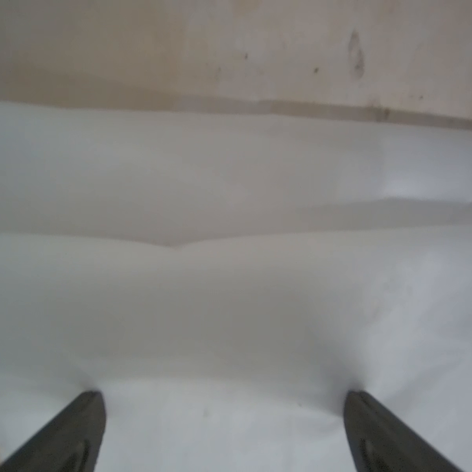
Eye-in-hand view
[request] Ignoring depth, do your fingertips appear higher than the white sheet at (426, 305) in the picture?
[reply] No.
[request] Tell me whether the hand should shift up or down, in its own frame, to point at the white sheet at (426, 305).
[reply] Up.
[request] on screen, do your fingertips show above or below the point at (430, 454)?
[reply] Above.
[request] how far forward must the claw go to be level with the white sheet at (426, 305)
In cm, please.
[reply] 0.7 cm.
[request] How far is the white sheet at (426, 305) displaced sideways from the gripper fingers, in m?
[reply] Right by 0.069 m.
